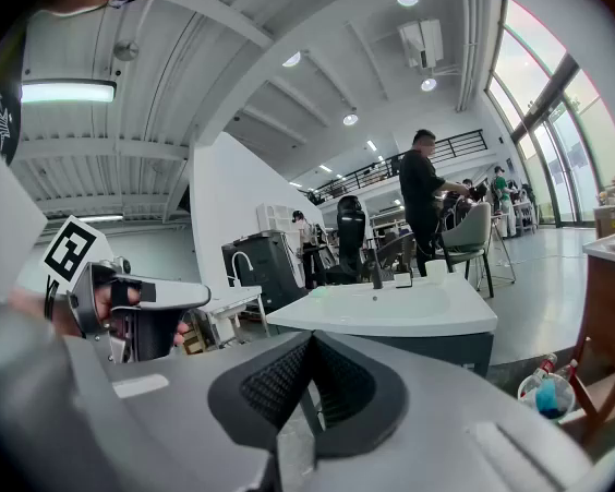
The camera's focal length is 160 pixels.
Need depth of pixel [252, 144] from the camera. Measure in m. 6.19 m
Given pixel [182, 285] and pixel [263, 154], return the one closer to the camera. pixel [182, 285]
What's the straight distance from pixel [270, 118] over to pixel [268, 129], in m? 0.47 m
Find which of pixel [441, 166] and pixel [270, 118] lies farther from the camera. pixel [270, 118]
